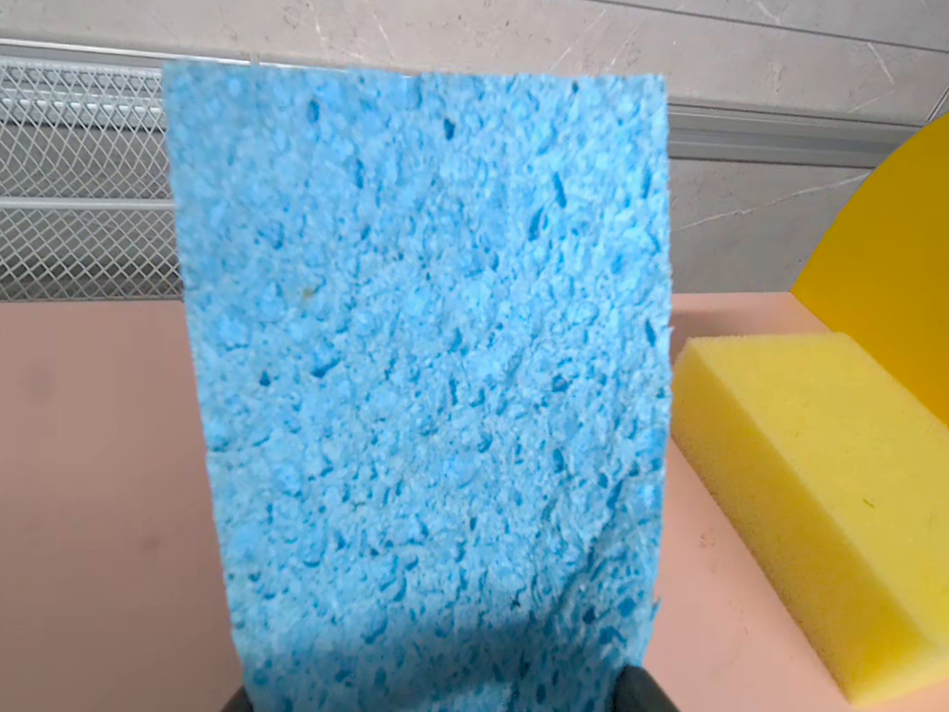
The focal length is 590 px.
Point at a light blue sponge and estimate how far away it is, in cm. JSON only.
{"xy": [427, 351], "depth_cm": 7.2}
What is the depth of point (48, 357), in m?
0.17
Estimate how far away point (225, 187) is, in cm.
6.3
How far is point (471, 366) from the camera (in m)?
0.07
